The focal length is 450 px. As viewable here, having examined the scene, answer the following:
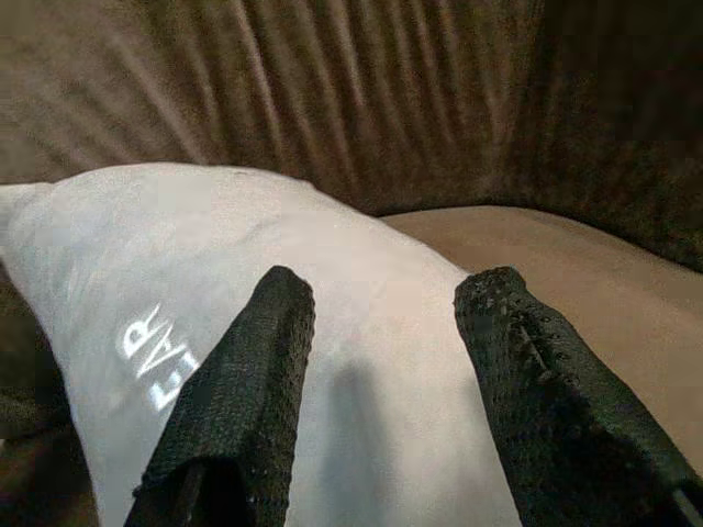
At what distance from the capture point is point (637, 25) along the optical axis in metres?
0.372

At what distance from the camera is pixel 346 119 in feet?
1.576

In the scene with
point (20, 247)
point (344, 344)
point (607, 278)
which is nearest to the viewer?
point (344, 344)

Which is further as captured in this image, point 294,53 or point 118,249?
point 294,53

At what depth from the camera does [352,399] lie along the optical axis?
14.2cm

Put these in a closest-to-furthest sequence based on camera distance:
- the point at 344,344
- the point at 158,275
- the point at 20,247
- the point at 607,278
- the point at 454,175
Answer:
the point at 344,344
the point at 158,275
the point at 20,247
the point at 607,278
the point at 454,175

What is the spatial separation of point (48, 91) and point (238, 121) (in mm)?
163

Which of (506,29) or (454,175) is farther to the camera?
(454,175)

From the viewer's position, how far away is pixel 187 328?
18.4cm

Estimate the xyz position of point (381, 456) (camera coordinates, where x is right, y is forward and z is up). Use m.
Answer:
(0.009, 0.128, -0.057)

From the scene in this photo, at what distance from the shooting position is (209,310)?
18.6cm

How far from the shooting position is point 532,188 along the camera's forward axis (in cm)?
49.8

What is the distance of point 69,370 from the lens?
221 mm

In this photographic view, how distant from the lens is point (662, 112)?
14.89 inches

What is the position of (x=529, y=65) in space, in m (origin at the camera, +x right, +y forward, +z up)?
(0.179, 0.447, 0.194)

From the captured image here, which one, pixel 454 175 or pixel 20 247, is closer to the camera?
pixel 20 247

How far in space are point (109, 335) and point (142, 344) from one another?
0.027 m

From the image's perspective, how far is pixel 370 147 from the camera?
496 mm

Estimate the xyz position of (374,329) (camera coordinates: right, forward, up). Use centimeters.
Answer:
(0.8, 15.8, -2.5)

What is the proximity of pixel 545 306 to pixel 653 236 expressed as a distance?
0.426 metres

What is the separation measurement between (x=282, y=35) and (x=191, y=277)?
33.3cm

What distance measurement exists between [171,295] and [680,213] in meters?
0.429

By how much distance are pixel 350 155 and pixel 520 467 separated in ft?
1.476
